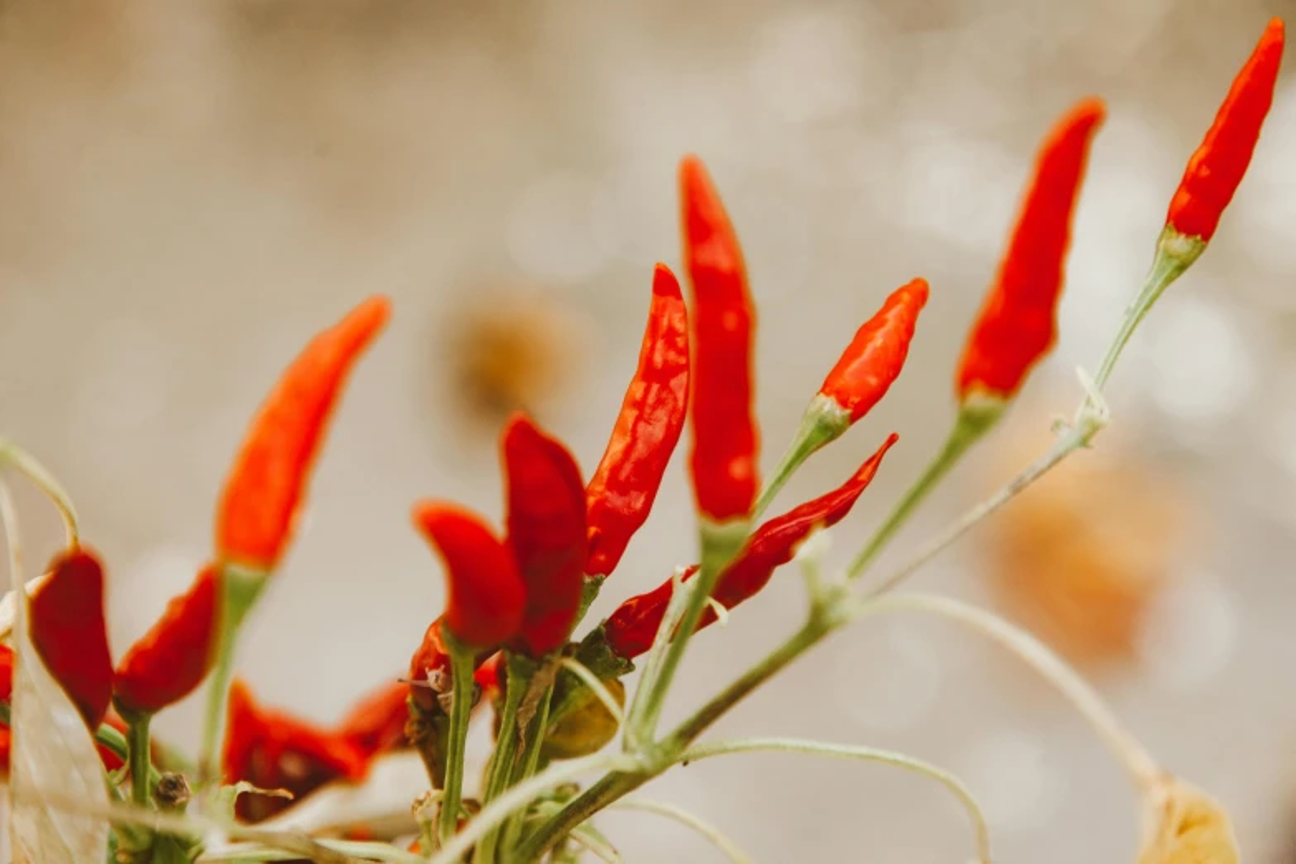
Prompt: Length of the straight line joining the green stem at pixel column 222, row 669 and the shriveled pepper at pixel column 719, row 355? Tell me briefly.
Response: Somewhere around 6 cm.

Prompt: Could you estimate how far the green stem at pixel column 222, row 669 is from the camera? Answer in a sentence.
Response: It's roughly 16 cm from the lens.

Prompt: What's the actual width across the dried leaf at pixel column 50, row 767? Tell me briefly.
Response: Probably around 1 cm.

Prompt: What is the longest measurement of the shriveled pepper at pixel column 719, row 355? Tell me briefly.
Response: Looks like 4 cm.

